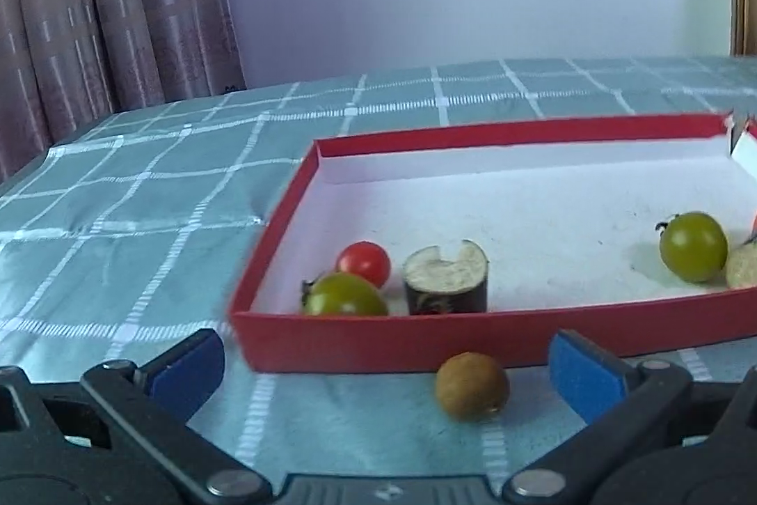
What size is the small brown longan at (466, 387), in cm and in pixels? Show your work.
Physical size ≈ 2.6 cm
Endpoints: (437, 401), (503, 370)
Apparent size = sqrt((503 - 437)^2 + (401 - 370)^2) = 73 px
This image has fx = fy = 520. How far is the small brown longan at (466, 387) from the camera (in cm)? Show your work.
Distance from the camera = focal length * physical size / apparent size = 520 * 2.6 / 73 = 18.5 cm
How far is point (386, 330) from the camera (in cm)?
18.7
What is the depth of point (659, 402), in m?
0.077
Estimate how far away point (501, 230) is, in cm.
28.8
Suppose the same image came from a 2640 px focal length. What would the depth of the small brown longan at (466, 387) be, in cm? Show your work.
Distance from the camera = focal length * physical size / apparent size = 2640 * 2.6 / 73 = 94.0 cm
